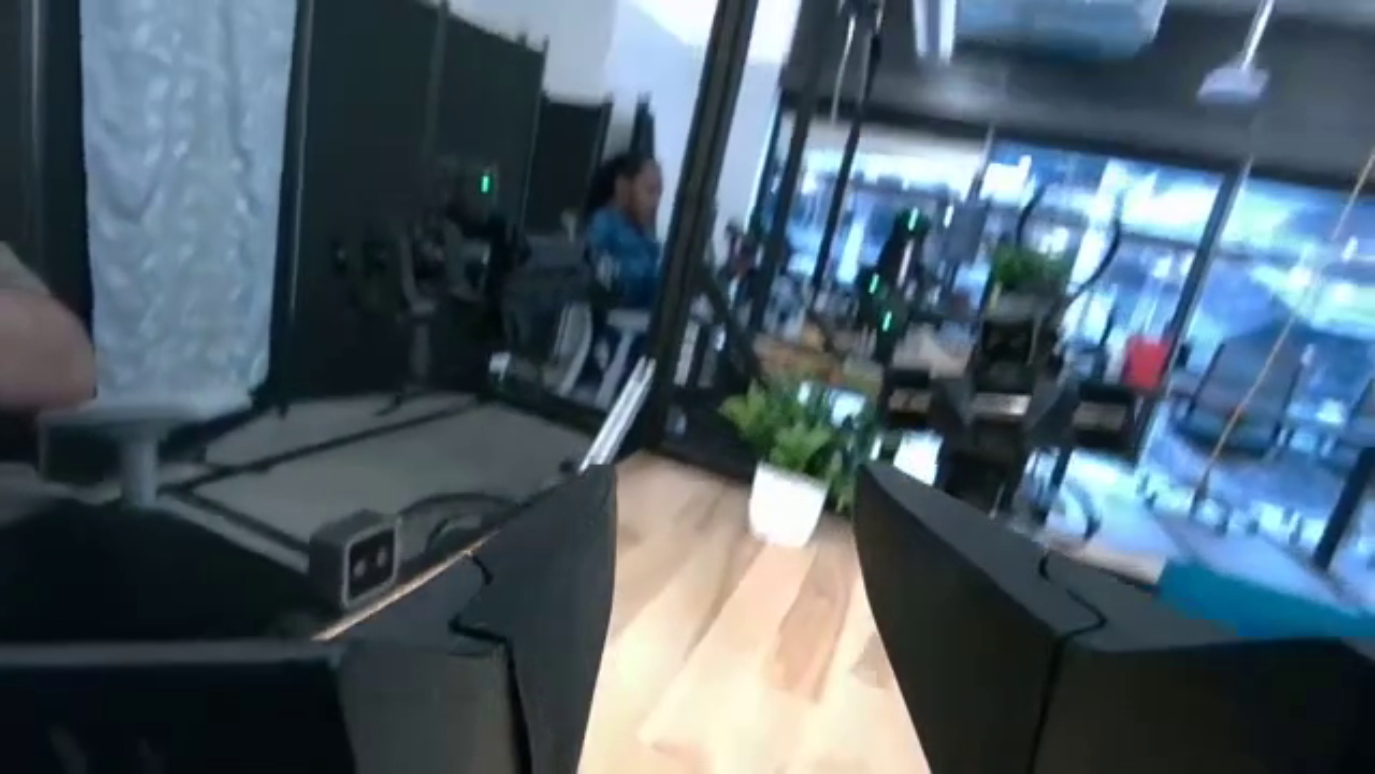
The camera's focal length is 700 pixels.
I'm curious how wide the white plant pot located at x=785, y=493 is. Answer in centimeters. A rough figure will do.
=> Roughly 6 cm.
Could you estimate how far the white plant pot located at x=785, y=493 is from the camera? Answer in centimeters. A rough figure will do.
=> Estimated at 65 cm.
